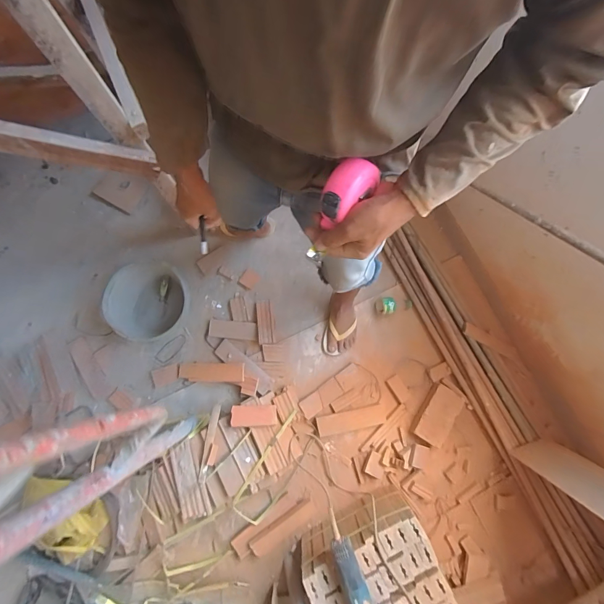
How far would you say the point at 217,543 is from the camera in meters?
1.143

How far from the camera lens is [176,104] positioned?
451 mm

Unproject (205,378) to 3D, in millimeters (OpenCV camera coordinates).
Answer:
(-336, 260, 1199)

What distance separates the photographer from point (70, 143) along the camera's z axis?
2.412 ft

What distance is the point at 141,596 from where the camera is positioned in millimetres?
1050

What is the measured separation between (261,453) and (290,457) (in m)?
0.102

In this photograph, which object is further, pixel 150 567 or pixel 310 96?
pixel 150 567

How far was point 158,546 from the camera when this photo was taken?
3.562 ft

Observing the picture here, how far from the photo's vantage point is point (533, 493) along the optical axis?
1240 millimetres

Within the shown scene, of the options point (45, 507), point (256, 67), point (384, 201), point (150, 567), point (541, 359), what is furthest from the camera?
point (541, 359)

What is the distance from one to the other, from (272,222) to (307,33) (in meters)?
1.102

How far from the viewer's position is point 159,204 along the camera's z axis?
1.284 m

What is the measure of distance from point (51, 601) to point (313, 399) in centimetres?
96.4

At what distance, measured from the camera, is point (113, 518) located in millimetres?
1055

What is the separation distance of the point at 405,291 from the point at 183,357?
838 mm

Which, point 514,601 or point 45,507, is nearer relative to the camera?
point 45,507

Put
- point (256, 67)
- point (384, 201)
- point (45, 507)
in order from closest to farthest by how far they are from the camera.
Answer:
1. point (256, 67)
2. point (384, 201)
3. point (45, 507)

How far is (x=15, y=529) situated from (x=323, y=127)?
0.562 meters

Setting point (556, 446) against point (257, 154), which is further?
point (556, 446)

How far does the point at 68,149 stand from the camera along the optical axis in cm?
73.9

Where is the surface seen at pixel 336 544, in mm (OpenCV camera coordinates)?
(84, 611, 914)

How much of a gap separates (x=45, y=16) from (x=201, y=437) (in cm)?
107.2

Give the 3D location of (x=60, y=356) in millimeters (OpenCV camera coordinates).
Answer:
(-843, 188, 1190)
